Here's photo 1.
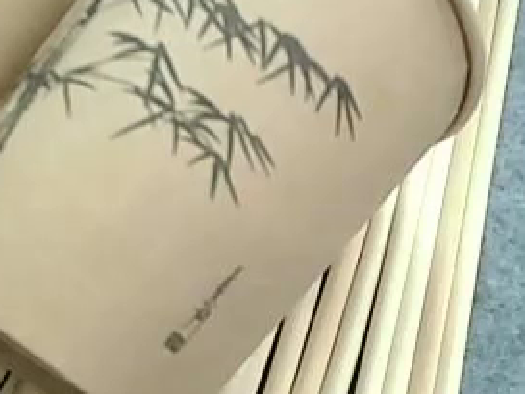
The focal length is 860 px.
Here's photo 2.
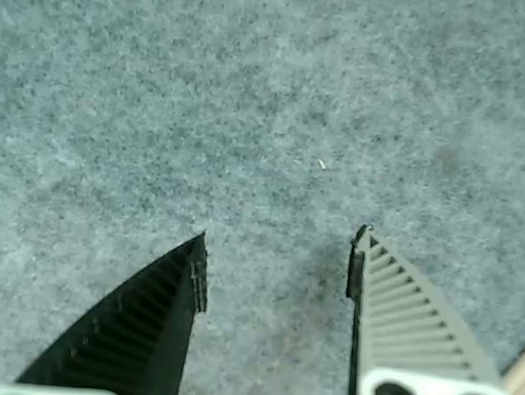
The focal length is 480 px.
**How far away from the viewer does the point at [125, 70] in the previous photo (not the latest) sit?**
around 12.8 centimeters

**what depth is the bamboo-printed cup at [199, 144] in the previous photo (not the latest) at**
around 12.6 centimeters

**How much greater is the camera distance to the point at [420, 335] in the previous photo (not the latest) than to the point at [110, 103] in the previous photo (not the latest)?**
around 5.3 centimeters

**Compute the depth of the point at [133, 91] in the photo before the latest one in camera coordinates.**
around 12.7 centimeters

